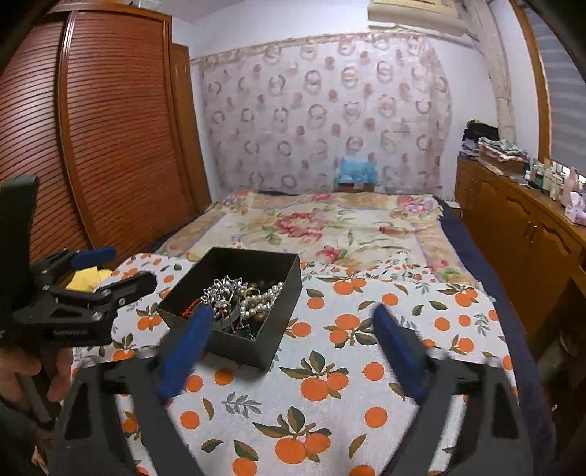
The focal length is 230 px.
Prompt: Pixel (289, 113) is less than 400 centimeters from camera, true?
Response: Yes.

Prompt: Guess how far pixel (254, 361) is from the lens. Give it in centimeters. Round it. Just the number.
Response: 19

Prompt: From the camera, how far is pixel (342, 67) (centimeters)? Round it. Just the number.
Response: 142

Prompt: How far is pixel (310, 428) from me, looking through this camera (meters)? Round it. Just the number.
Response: 0.14

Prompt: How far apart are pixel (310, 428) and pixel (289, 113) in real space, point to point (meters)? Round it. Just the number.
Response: 2.09

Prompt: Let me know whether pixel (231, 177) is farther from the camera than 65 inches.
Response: Yes.

